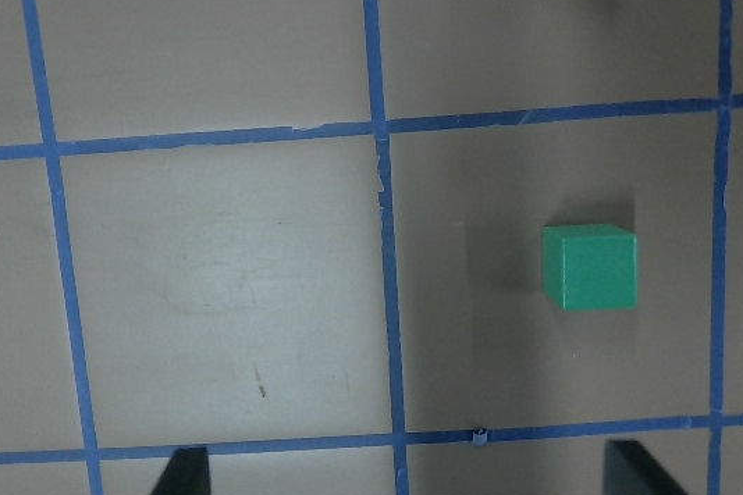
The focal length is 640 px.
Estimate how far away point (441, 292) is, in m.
0.477
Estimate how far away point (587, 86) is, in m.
0.451
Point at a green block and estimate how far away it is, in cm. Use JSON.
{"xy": [590, 259], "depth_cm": 42.5}
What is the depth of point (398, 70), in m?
0.452
